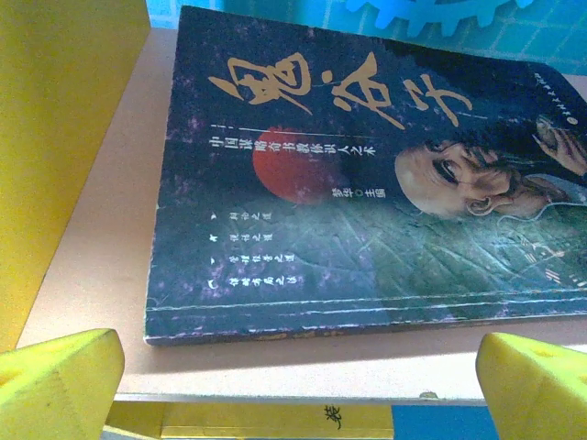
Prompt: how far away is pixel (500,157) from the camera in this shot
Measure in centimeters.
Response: Somewhere near 15.8 cm.

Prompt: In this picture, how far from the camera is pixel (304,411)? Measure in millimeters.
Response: Maybe 328 mm.

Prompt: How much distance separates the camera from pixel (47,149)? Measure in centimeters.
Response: I'd estimate 11.5 cm.

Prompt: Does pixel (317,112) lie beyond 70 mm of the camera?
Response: yes

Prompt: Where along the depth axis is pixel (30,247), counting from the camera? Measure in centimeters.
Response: It's about 11.0 cm away.

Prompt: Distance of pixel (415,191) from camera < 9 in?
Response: yes

